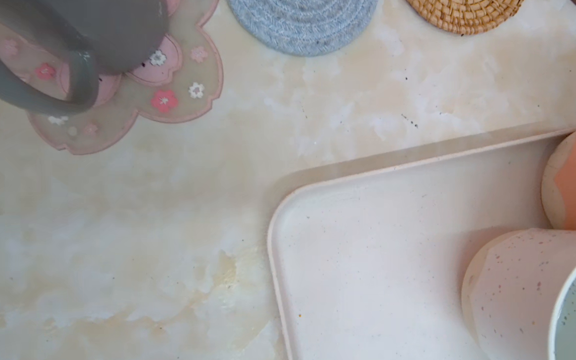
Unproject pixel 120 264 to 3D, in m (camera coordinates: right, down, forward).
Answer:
(-0.102, 0.051, 0.229)

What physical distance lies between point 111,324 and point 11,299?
5.9 centimetres

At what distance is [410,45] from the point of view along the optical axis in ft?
0.76

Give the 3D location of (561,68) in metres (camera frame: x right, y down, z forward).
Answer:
(0.209, -0.080, 0.224)

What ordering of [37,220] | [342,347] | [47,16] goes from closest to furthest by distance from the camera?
[47,16] < [342,347] < [37,220]

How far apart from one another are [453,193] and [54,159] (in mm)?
262

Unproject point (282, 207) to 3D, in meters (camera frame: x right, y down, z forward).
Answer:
(-0.002, 0.017, 0.216)

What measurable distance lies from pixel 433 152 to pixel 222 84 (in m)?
0.15

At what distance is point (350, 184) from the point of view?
0.22 metres

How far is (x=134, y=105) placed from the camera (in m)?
0.24

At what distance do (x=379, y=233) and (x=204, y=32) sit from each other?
0.17 metres

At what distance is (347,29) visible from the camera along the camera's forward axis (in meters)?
0.23

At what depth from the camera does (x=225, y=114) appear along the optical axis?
9.25 inches

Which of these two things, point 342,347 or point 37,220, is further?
point 37,220

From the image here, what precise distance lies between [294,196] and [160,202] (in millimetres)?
87

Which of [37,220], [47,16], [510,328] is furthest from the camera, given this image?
[37,220]

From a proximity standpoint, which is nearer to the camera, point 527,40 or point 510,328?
point 510,328

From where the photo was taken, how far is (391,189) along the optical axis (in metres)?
0.22

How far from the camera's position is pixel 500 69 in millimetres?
227

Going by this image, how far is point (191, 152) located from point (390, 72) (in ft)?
0.48

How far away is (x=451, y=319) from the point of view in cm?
21.0

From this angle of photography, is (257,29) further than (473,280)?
Yes

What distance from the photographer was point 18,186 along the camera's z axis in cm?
23.7
